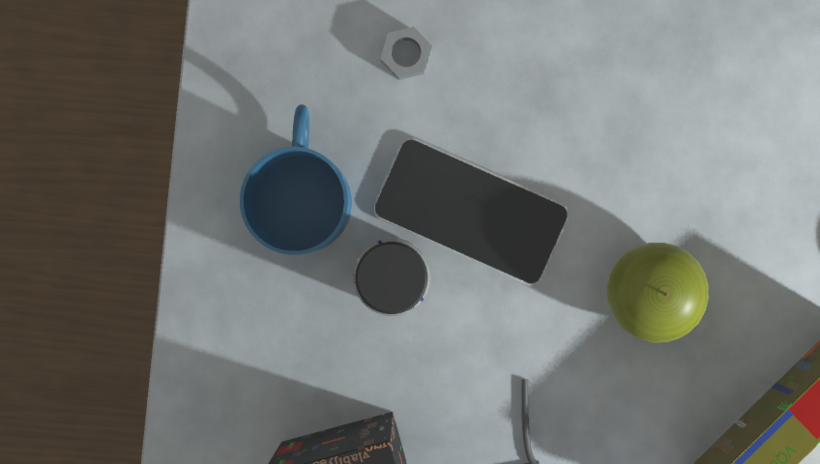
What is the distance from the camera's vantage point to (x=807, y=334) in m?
1.23

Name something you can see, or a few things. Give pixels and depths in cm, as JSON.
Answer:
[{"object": "mug", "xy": [295, 196], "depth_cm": 122.5}, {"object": "phone", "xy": [471, 211], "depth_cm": 122.1}]

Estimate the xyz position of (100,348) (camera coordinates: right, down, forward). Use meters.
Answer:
(-0.449, 0.169, 2.099)

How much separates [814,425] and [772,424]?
0.03 metres

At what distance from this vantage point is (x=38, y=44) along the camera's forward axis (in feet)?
6.89

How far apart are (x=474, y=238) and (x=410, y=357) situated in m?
0.12

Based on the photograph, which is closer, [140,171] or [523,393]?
[523,393]

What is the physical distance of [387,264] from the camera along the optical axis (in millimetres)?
1099

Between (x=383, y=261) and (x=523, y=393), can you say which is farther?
(x=523, y=393)

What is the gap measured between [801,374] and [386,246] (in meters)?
0.37

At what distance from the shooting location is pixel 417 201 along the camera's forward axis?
1.22 metres

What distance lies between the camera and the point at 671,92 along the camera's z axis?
4.033ft

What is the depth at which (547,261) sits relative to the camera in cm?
122.1

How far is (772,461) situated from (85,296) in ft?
4.00

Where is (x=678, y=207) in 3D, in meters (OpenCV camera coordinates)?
(0.228, -0.021, 1.229)

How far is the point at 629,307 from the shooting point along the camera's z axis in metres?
1.16

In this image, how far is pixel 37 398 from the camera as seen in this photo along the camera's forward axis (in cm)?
209.9

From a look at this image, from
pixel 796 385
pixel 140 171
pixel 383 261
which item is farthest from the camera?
pixel 140 171
